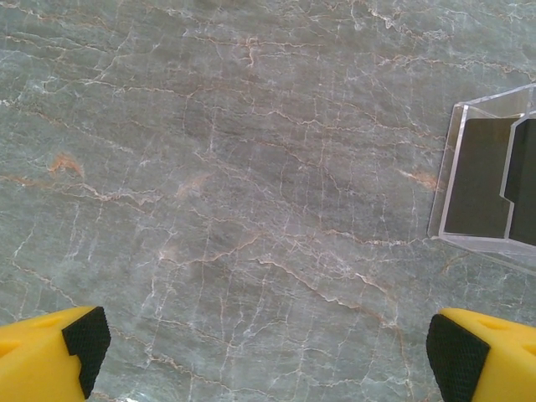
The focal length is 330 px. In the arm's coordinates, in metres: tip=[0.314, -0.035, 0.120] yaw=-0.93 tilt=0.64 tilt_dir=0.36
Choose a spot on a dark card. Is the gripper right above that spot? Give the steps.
Dark card: at (479, 176)
Where the gripper would land: (233, 287)
Error right in the picture ≈ 0.159 m
Error up in the picture ≈ 0.068 m
Picture right, in the arm's axes = (cos(yaw), sin(yaw)) = (cos(-0.93), sin(-0.93)) = (0.598, -0.802)
Picture up, in the arm's axes = (-sin(yaw), cos(yaw)) = (0.802, 0.598)
Move = error right * picture right + error up * picture up = 0.159 * (0.598, -0.802) + 0.068 * (0.802, 0.598) = (0.150, -0.087) m
Goal = tip + move = (0.314, -0.035) + (0.150, -0.087) = (0.464, -0.122) m
Length of the move = sqrt(0.150^2 + (-0.087)^2) = 0.173 m
Lined up (within 0.02 m)? 0.173 >= 0.02, so no
